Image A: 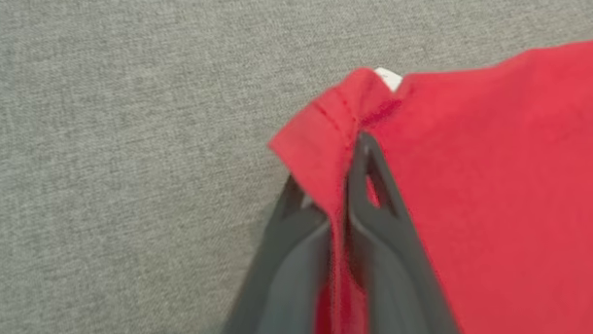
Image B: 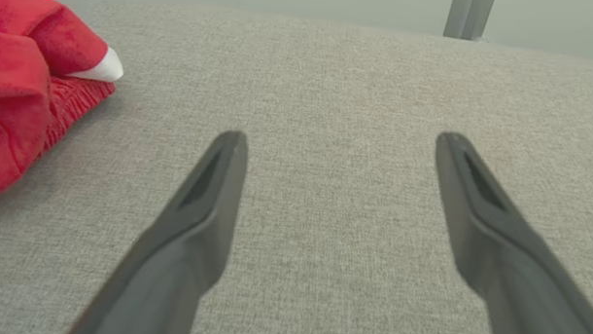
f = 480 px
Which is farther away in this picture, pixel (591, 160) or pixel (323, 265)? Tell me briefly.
Pixel (591, 160) is further away.
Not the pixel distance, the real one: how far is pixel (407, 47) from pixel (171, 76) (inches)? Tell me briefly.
I get 8.1 inches.
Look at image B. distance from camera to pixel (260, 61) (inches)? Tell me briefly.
Close to 14.0 inches.
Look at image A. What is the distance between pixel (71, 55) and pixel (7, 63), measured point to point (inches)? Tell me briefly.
Roughly 0.8 inches.
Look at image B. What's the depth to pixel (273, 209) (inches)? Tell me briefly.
Estimated at 9.5 inches.
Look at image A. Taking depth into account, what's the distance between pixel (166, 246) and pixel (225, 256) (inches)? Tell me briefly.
About 0.7 inches.
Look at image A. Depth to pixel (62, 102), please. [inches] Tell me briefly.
Pixel (62, 102) sits about 6.4 inches away.
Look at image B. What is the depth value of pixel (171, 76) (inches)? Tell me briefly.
12.9 inches, roughly.
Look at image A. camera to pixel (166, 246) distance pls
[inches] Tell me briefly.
Looks like 5.9 inches.
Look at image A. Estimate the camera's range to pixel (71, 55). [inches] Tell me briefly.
6.6 inches from the camera.
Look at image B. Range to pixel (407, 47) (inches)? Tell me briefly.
It's roughly 16.1 inches from the lens.
